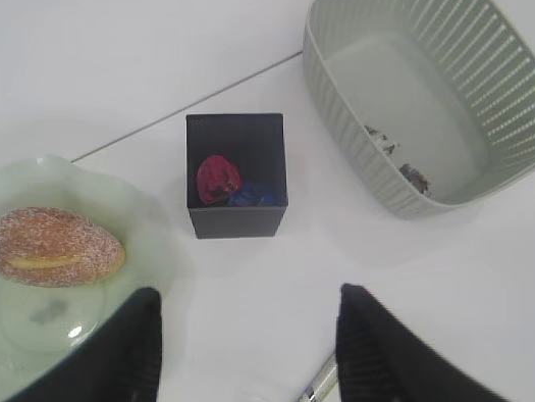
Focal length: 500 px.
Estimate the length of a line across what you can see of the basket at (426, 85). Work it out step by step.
Actual span ≈ 16.7 cm
Opposite edges: (337, 142), (509, 24)
Apparent span = √((509 - 337)² + (142 - 24)²) = 209 px
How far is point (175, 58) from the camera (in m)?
0.490
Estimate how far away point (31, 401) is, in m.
0.073
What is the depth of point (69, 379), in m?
0.080
